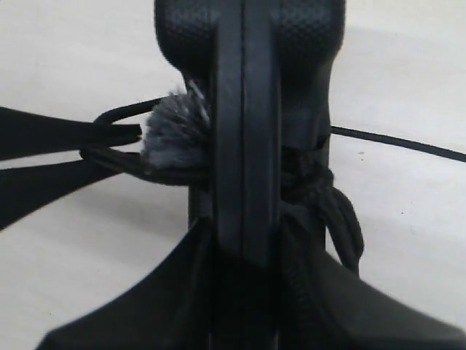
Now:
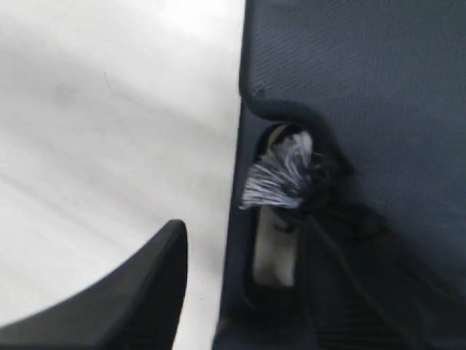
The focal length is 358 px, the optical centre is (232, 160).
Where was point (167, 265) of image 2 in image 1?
on the gripper
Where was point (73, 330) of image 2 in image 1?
on the gripper
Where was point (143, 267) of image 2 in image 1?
on the gripper
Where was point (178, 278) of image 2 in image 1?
on the gripper
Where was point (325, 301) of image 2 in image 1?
on the gripper
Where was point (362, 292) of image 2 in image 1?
on the gripper
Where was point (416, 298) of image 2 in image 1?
on the gripper
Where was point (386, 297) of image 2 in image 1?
on the gripper
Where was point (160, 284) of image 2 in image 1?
on the gripper
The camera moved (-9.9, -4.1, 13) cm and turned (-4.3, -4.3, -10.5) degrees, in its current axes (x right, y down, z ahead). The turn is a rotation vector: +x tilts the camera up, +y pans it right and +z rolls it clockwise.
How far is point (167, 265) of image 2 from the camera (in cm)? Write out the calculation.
In image 1: it moves with the camera, so can't triangulate
Depth by eye ≈ 9.1 cm
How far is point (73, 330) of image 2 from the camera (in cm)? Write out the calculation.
In image 1: it moves with the camera, so can't triangulate
Depth by eye ≈ 5.6 cm
